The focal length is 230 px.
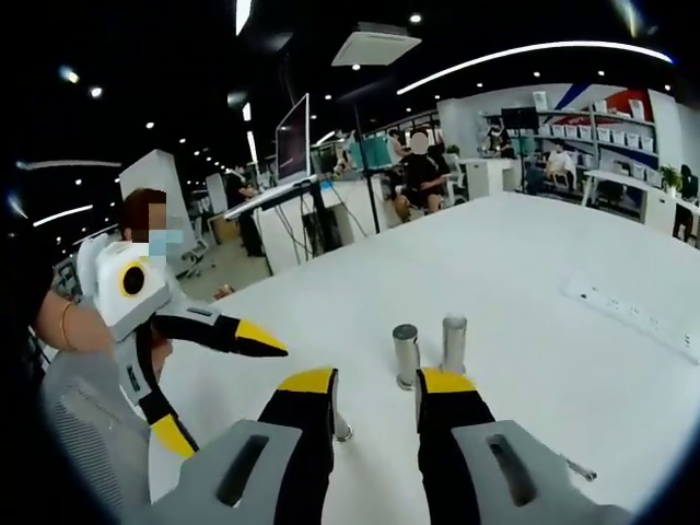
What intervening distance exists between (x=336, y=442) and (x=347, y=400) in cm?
4.4

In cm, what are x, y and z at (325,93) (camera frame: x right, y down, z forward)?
(-73.9, -323.8, 339.5)

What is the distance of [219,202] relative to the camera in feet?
13.741

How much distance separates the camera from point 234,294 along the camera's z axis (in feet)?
1.452

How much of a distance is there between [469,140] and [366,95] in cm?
425.0

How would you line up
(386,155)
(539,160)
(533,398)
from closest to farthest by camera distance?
1. (533,398)
2. (386,155)
3. (539,160)

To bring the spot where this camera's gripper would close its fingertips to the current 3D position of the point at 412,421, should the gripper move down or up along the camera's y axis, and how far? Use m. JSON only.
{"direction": "down", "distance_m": 0.063}

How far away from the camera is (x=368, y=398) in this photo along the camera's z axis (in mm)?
186

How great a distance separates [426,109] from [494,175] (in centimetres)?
310.6

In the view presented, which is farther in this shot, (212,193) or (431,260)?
(212,193)

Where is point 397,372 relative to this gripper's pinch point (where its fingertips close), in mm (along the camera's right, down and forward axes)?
(27, 40, 82)

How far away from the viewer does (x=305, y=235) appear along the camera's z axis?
2.039m

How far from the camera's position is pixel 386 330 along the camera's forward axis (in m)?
0.266

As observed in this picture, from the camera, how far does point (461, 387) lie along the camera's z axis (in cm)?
7.7

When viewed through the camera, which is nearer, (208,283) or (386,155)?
(386,155)

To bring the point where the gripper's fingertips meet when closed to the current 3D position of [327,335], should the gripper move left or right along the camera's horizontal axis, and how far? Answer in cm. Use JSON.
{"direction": "left", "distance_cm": 5.1}

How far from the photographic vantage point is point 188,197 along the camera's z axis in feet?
11.960

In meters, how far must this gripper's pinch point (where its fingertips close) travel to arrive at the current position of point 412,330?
0.055

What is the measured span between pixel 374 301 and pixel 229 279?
298.5 centimetres

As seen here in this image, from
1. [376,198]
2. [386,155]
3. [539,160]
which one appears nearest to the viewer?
[386,155]

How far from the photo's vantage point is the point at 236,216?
19.03 inches

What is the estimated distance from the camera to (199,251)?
3.481 m

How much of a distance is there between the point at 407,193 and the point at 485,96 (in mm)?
4453

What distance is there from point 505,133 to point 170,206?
6.117 m

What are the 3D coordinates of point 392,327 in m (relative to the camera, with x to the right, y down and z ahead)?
(0.032, 0.072, 0.270)

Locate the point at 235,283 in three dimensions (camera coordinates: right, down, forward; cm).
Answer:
(-157.0, 20.0, 250.9)

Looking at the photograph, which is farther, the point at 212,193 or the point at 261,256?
the point at 212,193
